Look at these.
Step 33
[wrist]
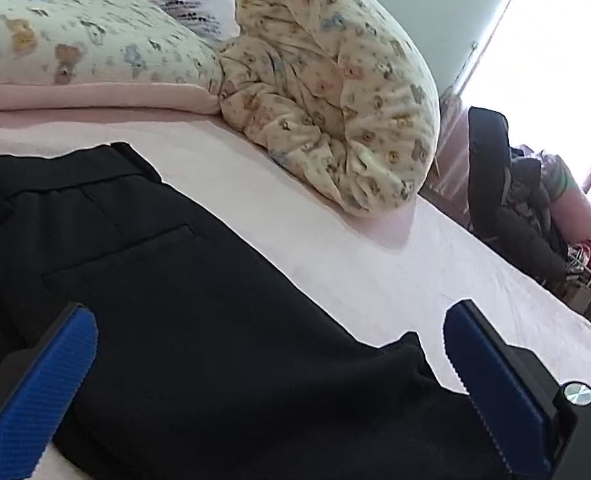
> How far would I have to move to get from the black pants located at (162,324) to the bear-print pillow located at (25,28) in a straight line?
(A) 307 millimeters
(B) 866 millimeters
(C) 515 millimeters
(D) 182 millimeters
(A)
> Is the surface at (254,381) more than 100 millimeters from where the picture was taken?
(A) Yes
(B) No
(A)
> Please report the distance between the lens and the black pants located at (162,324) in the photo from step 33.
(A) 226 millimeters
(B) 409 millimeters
(A)
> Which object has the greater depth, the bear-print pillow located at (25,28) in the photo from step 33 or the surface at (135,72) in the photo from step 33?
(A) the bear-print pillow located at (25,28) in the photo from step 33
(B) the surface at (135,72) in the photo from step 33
(B)
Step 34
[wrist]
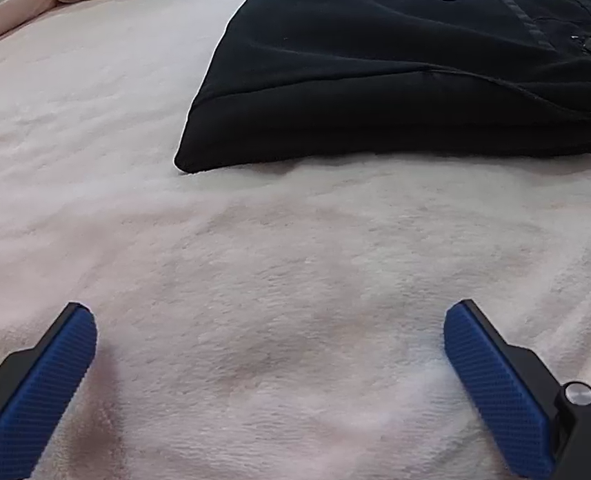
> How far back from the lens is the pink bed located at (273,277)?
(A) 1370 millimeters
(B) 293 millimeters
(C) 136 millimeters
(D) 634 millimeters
(C)
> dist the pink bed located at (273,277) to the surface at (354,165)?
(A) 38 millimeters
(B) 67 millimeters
(B)
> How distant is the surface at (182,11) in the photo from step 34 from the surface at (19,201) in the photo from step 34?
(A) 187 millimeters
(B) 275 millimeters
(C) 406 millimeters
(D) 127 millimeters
(C)
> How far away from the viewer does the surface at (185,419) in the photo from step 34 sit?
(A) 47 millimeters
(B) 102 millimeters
(B)
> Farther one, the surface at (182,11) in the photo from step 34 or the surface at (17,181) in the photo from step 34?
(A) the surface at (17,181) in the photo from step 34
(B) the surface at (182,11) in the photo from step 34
(B)
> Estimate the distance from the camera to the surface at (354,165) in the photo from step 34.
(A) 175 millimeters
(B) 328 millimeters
(A)
